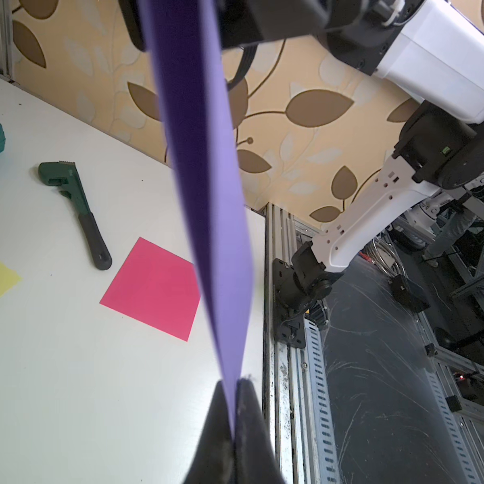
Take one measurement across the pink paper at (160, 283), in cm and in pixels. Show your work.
Physical size ≈ 13.6 cm
Edges: (143, 322), (173, 254)
Size in pixels = sqrt((173 - 143)^2 + (322 - 254)^2) = 74 px
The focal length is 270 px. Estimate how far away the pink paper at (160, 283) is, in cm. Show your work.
Distance = focal length * physical size / size in pixels = 270 * 13.6 / 74 = 49.6 cm
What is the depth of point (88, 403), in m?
0.327
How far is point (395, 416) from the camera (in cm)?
53.8
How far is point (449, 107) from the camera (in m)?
0.266
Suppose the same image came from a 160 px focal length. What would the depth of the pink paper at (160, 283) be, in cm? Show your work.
Distance = focal length * physical size / size in pixels = 160 * 13.6 / 74 = 29.4 cm
